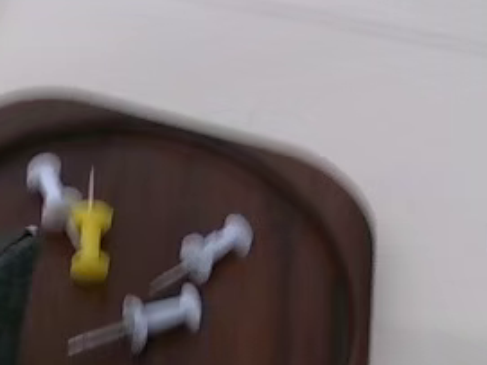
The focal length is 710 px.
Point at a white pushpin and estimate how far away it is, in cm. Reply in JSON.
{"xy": [142, 320], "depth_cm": 13.3}
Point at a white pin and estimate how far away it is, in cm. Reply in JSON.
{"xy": [44, 175], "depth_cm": 15.4}
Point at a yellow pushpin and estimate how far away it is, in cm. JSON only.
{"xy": [90, 216], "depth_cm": 14.9}
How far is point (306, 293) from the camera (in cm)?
14.5
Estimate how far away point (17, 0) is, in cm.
21.6
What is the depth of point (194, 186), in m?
0.161
